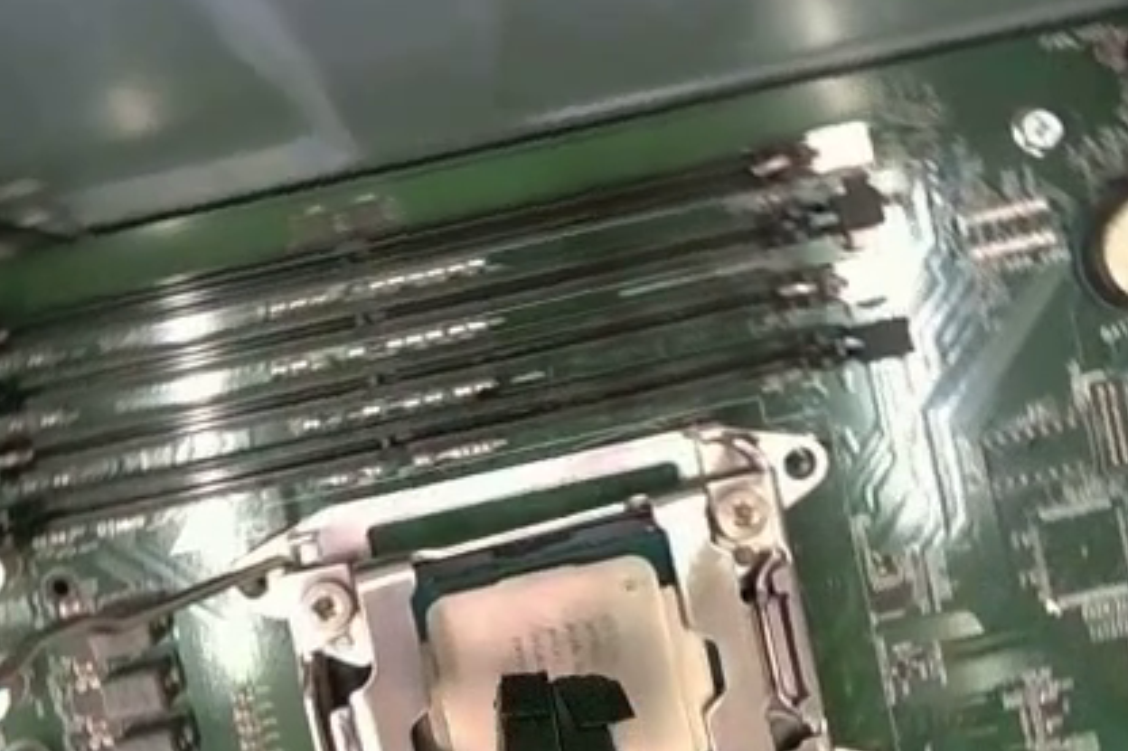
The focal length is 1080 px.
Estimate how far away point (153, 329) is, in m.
0.18
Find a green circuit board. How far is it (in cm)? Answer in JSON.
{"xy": [1080, 470], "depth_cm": 18.3}
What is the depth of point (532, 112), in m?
0.17
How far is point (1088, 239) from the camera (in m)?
0.18
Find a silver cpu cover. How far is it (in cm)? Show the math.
Position in the image: (665, 592)
Edge pixels: (311, 712), (800, 612)
Span in the image = sqrt((800 - 311)**2 + (712 - 612)**2) = 499 px
True span ~ 8.2 cm
Depth = focal length * true span / span in the image = 1080 * 8.2 / 499 = 17.7 cm
